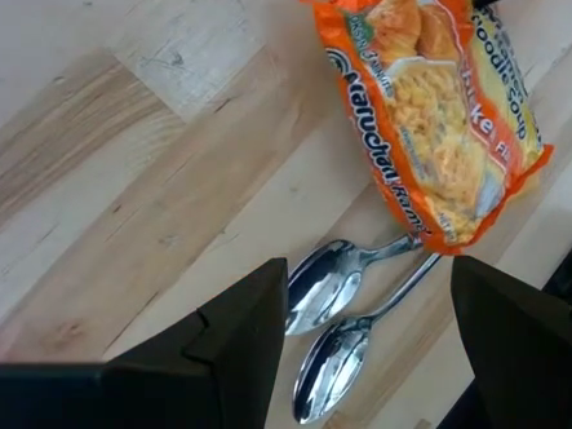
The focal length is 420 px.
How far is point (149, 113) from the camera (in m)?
0.16
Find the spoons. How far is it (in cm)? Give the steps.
Location: (331, 313)
Opposite edges: (320, 247), (356, 291)
Span in the image = sqrt((356 - 320)**2 + (291 - 247)**2) = 57 px
Real span ~ 3.0 cm
Distance from the camera = focal length * real span / span in the image = 420 * 3.0 / 57 = 22.1 cm
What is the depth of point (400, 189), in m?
0.19
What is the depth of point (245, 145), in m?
0.18
